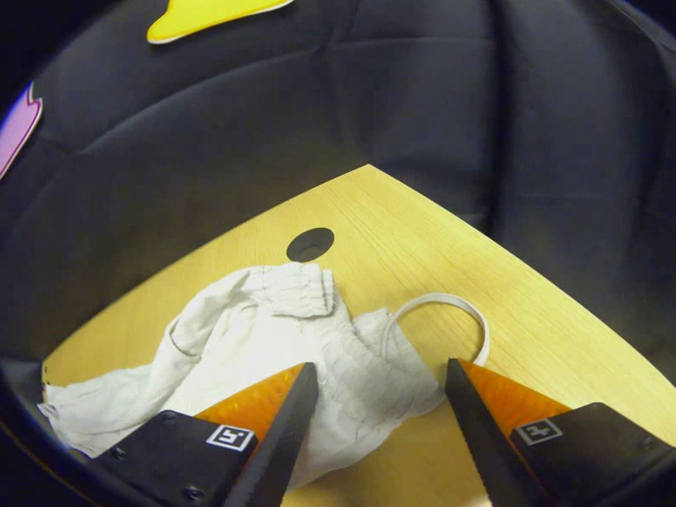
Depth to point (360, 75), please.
28.3 cm
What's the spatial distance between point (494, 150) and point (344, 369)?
42.0 cm
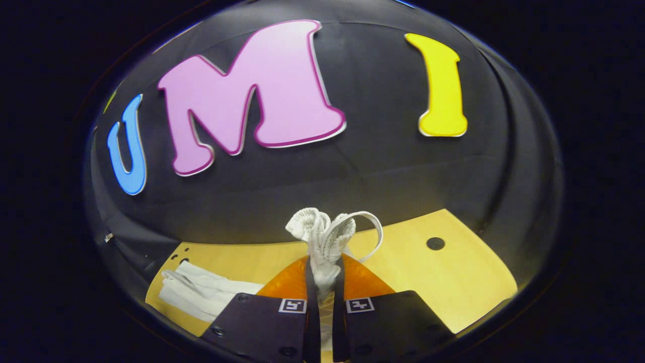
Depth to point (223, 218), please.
42.8 cm
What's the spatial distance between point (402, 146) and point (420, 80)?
21.8 cm
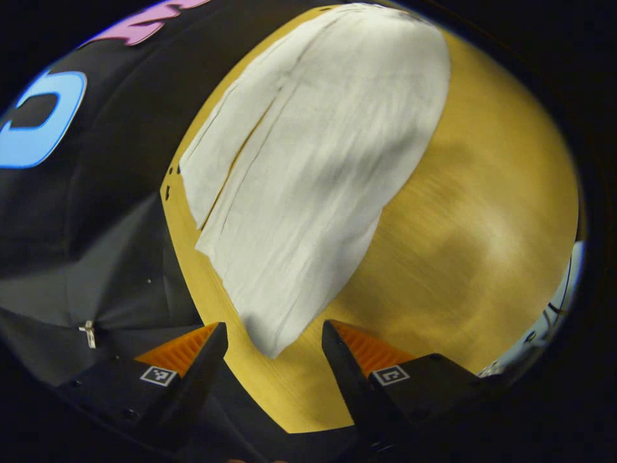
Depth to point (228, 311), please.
22.3 cm
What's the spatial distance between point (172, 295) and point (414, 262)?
69.3 cm
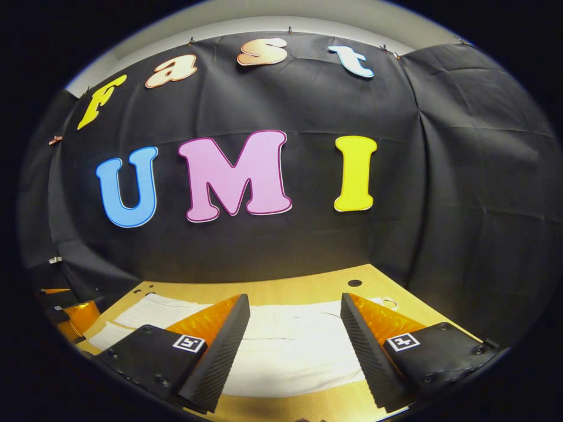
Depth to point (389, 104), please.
56.6 cm
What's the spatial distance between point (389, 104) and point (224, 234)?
87.7 cm
